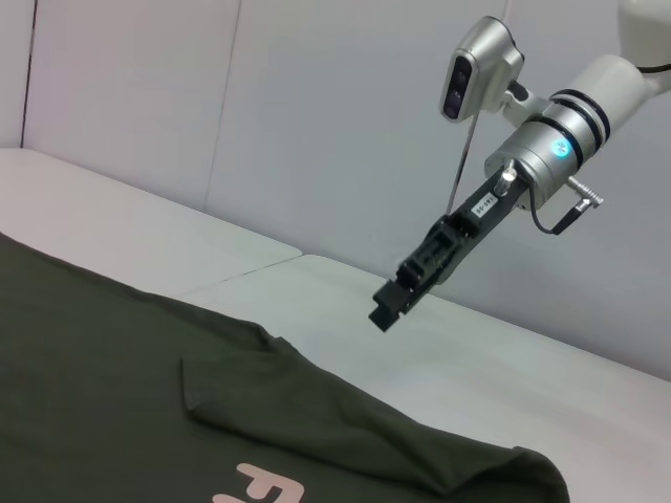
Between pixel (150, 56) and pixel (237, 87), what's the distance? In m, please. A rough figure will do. 0.16 m
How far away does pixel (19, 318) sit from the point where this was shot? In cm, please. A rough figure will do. 53 cm
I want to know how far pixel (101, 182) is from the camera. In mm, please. 1016 mm
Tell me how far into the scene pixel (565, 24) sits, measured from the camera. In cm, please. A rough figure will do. 75 cm
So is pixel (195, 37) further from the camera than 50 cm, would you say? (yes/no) Yes
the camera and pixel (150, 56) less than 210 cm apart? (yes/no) Yes
